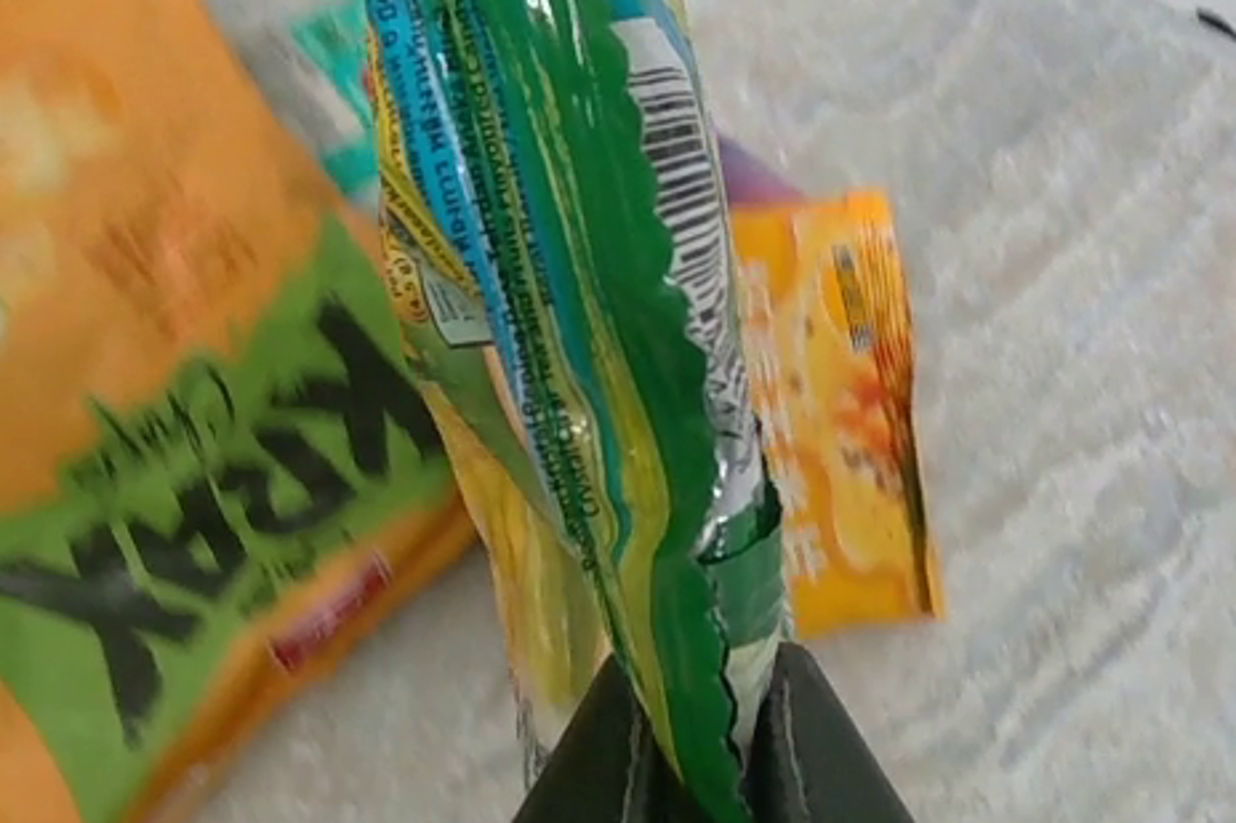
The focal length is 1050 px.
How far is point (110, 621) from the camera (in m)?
0.224
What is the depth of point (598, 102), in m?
0.068
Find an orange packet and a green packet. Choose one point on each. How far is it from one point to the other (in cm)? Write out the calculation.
Orange packet: pixel (827, 320), depth ≈ 30.6 cm
Green packet: pixel (550, 153), depth ≈ 6.8 cm
Offset in the image plane ≈ 5.1 cm
Depth offset = 30.6 - 6.8 = 23.8 cm
Total distance = sqrt(offset in the image plane^2 + depth offset^2) = sqrt(5.1^2 + 23.8^2) = 24.3 cm
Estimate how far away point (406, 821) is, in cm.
24.6
